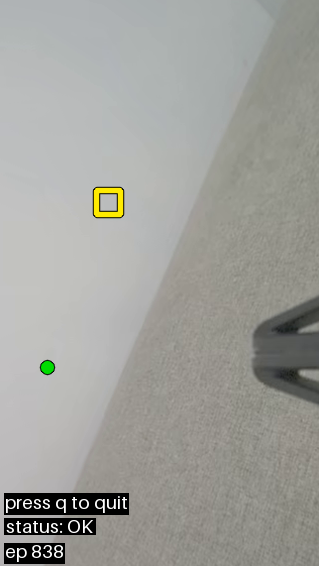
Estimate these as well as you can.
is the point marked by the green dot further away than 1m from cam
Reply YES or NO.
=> NO.
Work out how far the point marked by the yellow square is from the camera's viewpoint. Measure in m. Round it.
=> The camera is 0.68m from the point marked by the yellow square.
